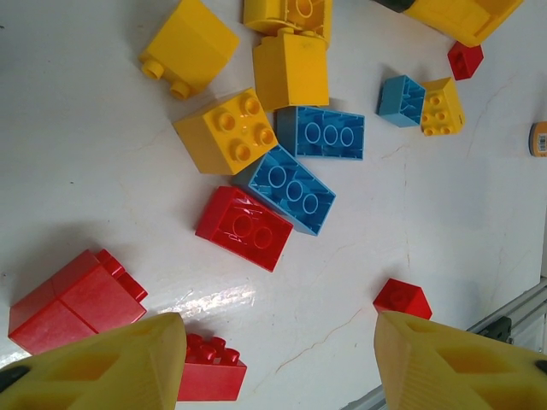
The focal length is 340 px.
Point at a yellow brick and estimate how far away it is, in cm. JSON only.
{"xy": [192, 47], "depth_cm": 15.5}
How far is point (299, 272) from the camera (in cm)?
24.5
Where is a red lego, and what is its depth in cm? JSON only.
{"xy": [238, 224], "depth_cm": 18.5}
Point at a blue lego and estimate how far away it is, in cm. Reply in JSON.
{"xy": [403, 96], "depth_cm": 27.4}
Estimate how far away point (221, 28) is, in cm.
15.8
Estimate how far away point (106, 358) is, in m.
0.072
